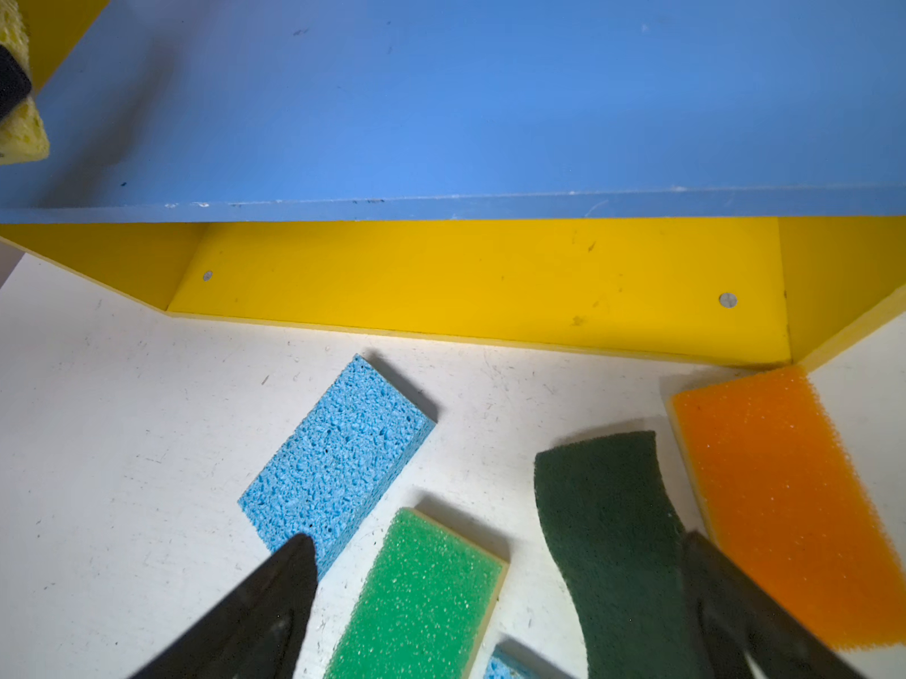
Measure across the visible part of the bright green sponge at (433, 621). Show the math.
True size ≈ 6.9 cm
Edges: (362, 591), (480, 642)
Size in the image = sqrt((480 - 362)^2 + (642 - 591)^2) = 129 px
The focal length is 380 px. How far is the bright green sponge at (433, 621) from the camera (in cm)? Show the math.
Depth = focal length * true size / size in the image = 380 * 6.9 / 129 = 20.3 cm
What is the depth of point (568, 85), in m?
0.142
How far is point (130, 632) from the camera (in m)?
0.253
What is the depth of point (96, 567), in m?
0.278
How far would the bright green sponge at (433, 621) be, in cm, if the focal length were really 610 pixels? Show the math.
Depth = focal length * true size / size in the image = 610 * 6.9 / 129 = 32.6 cm
